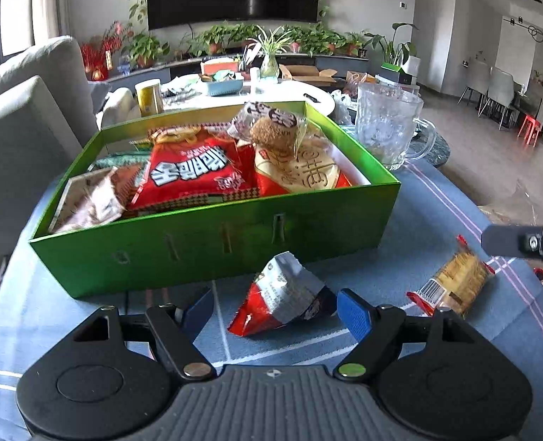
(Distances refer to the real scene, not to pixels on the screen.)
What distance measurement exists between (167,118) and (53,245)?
0.209 meters

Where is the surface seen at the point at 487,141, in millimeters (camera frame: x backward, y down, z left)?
(-2072, -894, -2352)

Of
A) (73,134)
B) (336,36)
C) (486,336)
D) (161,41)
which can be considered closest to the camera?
(486,336)

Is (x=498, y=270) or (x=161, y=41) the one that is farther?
(x=161, y=41)

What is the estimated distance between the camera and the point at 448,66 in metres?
2.849

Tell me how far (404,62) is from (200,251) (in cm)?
313.2

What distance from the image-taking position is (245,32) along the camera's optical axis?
186.5cm

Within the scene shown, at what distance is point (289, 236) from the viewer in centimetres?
18.0

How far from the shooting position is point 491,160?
171.8 centimetres

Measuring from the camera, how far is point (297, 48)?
202.8 centimetres

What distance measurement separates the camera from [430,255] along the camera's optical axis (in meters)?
0.210

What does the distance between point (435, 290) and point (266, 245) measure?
129 millimetres

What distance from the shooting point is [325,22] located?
82.50 inches

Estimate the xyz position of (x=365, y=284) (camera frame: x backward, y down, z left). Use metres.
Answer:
(-0.189, 0.048, -0.072)

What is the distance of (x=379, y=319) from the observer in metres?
0.088

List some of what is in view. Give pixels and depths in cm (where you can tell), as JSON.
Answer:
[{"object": "grey sofa", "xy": [27, 111]}, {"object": "green box", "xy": [217, 238], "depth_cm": 16.6}, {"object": "cracker packet", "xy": [454, 281], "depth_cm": 16.3}, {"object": "glass mug", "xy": [387, 125]}]

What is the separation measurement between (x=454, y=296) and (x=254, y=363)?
0.488ft

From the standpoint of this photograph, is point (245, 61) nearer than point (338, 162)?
No
